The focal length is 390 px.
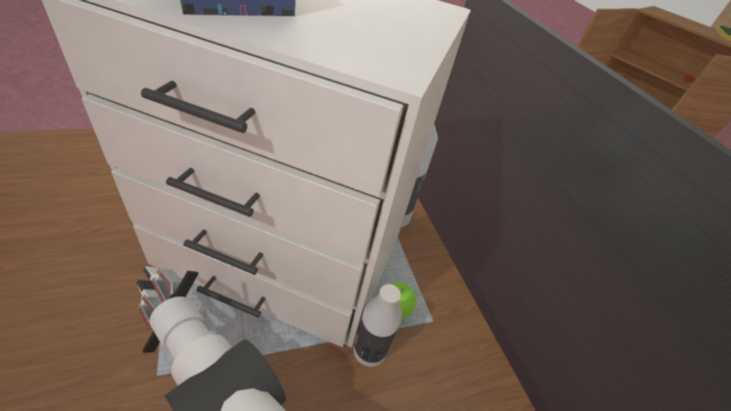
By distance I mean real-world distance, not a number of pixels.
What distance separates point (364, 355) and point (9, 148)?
3.087ft

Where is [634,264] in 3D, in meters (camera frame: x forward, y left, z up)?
(0.676, -0.472, -0.104)

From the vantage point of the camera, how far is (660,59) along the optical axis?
193.1 centimetres

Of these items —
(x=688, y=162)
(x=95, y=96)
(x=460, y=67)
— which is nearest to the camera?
(x=95, y=96)

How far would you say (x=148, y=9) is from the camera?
0.382m

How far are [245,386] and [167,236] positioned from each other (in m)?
0.340

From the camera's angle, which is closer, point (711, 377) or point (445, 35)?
point (445, 35)

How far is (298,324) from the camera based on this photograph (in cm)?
66.7

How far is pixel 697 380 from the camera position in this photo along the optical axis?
1.966 ft

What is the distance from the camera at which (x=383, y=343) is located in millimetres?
598

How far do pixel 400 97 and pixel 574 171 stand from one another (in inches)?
22.83

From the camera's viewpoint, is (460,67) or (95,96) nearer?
(95,96)

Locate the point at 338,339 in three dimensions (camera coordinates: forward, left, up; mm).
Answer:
(650, 45, -226)

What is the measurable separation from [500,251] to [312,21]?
80.0 cm

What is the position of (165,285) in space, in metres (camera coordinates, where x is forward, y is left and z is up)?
(0.547, 0.284, -0.113)

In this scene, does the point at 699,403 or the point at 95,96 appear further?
the point at 699,403

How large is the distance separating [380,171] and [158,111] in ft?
0.892

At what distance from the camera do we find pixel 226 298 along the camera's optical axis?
0.630 metres

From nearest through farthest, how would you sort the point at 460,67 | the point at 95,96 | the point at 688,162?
the point at 95,96
the point at 688,162
the point at 460,67

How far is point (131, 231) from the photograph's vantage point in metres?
0.780

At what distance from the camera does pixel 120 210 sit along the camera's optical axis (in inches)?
31.96

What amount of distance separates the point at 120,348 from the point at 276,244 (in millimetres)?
333

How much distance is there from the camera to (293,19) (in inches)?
16.47
